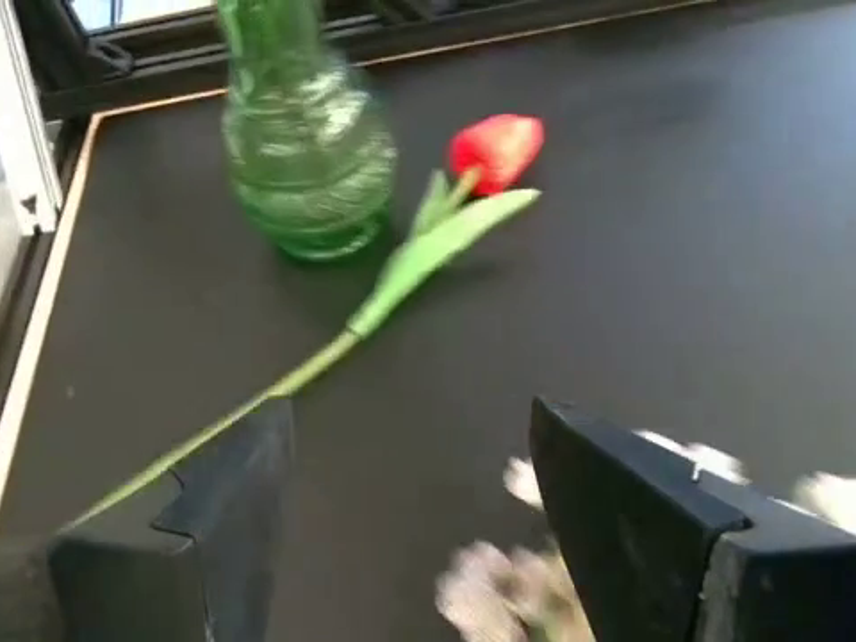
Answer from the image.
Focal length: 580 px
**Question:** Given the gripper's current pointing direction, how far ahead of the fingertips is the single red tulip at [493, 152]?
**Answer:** 18.6 cm

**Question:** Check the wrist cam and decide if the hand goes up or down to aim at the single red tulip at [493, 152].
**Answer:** Up

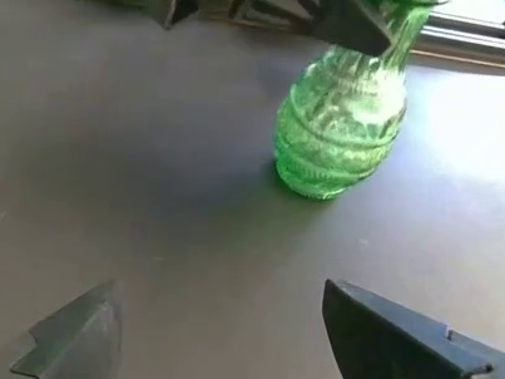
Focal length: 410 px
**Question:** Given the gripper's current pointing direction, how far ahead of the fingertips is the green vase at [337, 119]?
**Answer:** 13.8 cm

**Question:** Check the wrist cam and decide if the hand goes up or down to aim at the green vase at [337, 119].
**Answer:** Up

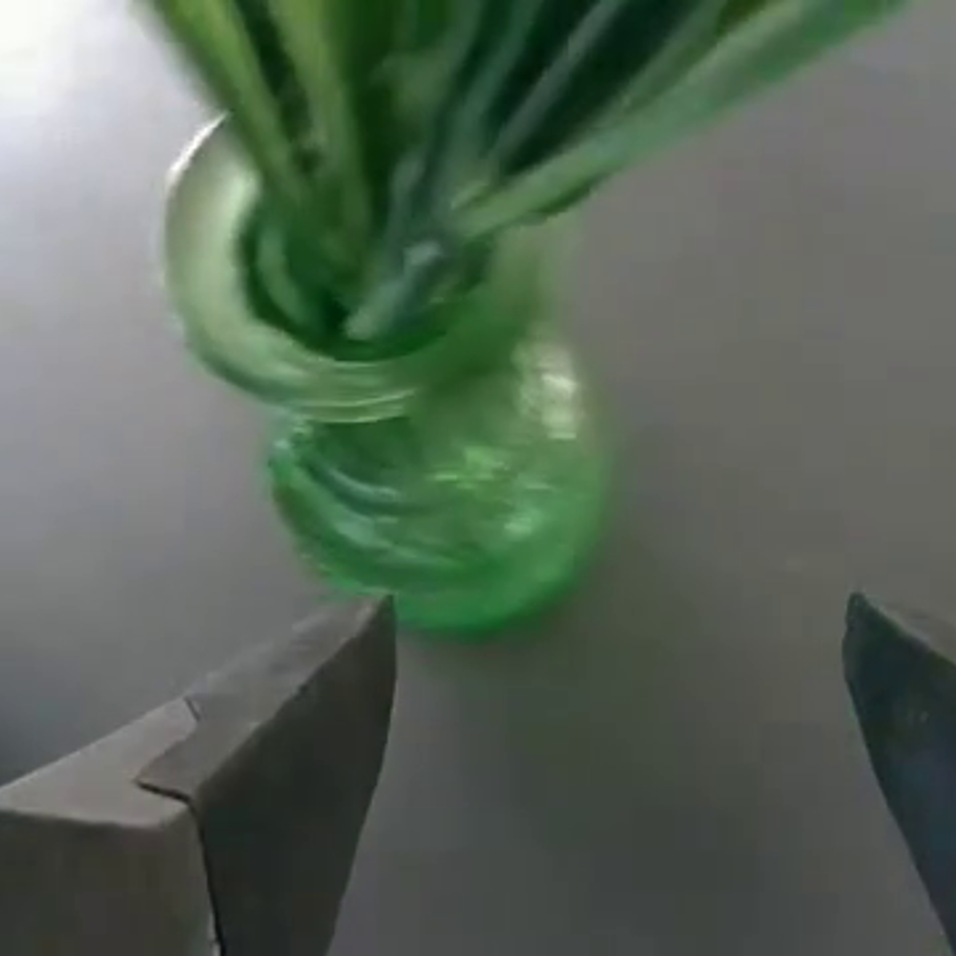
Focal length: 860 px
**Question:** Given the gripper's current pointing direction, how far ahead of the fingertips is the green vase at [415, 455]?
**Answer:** 4.7 cm

